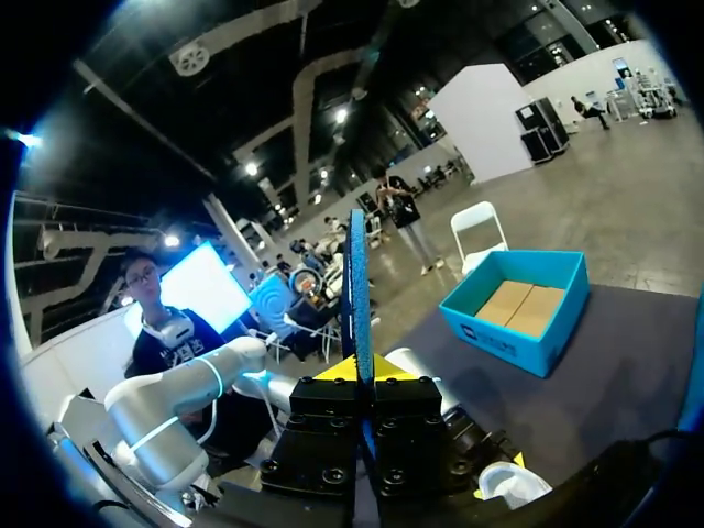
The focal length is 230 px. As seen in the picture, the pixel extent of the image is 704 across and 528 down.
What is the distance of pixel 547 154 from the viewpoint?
3.643 m

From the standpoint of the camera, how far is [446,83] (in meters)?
4.481

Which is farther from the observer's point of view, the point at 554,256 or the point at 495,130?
the point at 495,130

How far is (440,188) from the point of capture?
246.02 inches

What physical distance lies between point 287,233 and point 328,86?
175.66 inches

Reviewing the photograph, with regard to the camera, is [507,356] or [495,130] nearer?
[507,356]

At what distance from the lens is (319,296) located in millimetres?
3108

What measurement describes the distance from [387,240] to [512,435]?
5.999 meters

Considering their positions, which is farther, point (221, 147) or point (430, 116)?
point (430, 116)

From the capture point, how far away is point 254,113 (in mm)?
4167

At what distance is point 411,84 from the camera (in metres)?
5.039

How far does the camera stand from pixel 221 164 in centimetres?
481.2

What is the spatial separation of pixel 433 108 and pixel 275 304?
5.931 meters

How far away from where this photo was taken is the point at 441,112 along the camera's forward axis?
15.753ft

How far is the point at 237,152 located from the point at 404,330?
5928 mm

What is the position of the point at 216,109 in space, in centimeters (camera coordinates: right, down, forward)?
(-330.8, -352.6, 331.6)

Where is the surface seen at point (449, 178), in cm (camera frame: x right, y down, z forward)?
(241.0, -270.4, 614.5)

